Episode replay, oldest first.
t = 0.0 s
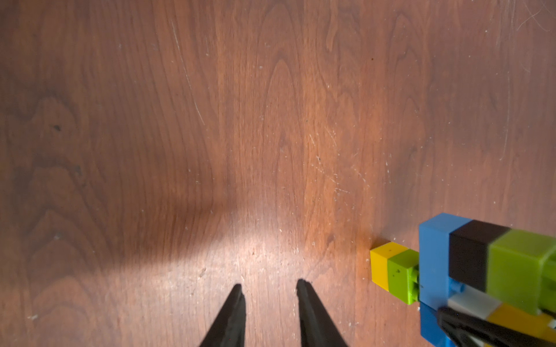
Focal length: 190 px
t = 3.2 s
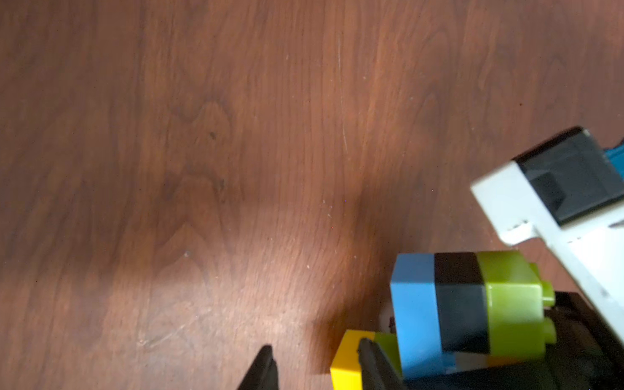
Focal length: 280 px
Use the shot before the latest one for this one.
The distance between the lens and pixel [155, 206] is 12.2 cm.
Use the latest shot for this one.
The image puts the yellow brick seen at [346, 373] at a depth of 14.1 cm.
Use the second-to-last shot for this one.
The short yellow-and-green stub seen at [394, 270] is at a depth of 17.3 cm.
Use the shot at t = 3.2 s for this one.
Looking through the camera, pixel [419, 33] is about 16.9 cm away.
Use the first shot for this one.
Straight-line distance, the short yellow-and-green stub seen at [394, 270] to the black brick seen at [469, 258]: 5.7 cm.
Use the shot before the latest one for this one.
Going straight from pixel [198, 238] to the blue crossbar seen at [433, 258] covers 17.2 cm.
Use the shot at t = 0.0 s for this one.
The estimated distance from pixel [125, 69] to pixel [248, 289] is 15.8 cm.
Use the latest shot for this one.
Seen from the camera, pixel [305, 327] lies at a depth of 16.7 cm.
